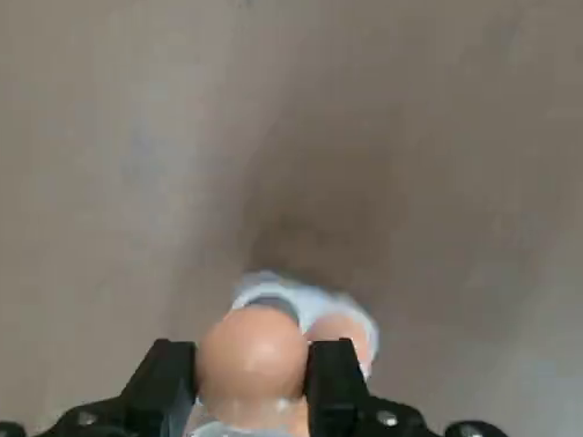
Q1. Compute the depth of pixel (556, 118) in camera coordinates.
A1. 32.9 cm from the camera.

Q2. Tell me if pixel (419, 317) is beyond 45 cm from the camera.
A2. no

Q3. Who is nearer to the camera, pixel (422, 386) or pixel (324, 417)?
A3. The closer one is pixel (324, 417).

